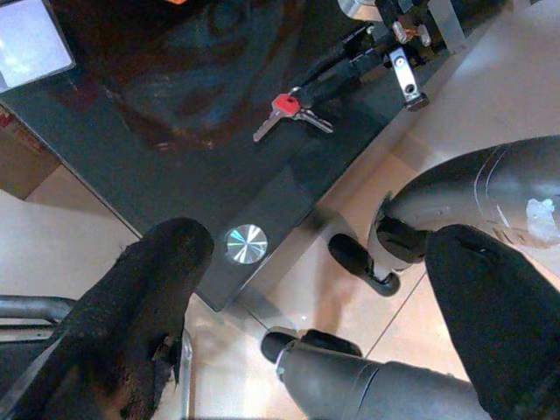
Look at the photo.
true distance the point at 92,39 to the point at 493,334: 33.5 cm
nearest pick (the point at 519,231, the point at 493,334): The point at 493,334
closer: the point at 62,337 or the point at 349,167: The point at 62,337
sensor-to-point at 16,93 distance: 27.0 cm
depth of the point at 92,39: 28.8 cm
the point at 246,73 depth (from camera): 29.1 cm
